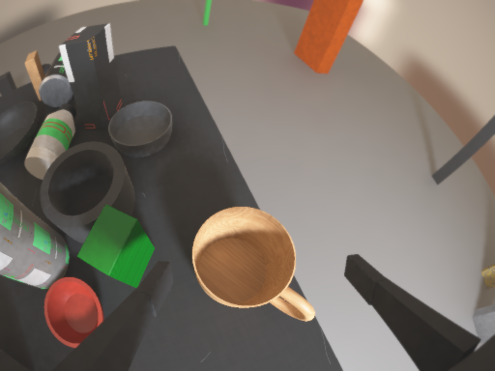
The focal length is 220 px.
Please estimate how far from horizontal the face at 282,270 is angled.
88 degrees
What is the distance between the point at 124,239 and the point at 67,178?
14.0 centimeters
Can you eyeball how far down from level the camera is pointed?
56 degrees
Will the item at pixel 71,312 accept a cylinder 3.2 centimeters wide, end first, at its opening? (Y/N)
Y
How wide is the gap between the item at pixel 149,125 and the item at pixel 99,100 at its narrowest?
0.7 centimeters
